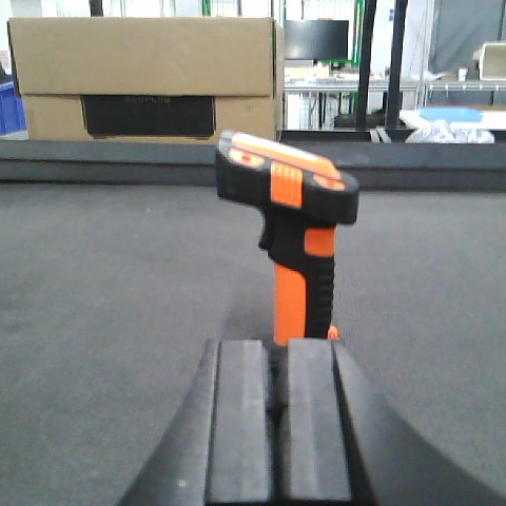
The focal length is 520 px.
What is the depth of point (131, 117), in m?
1.023
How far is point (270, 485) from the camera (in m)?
0.075
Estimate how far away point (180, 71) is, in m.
0.983
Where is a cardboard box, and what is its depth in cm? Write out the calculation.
Location: (137, 79)
Edges: (17, 80), (283, 80)
Size in the image = 283 − 17 = 266 px
Actual size ≈ 50.8 cm
Depth = focal length × actual size / size in the image = 520 × 50.8 / 266 = 99.3 cm
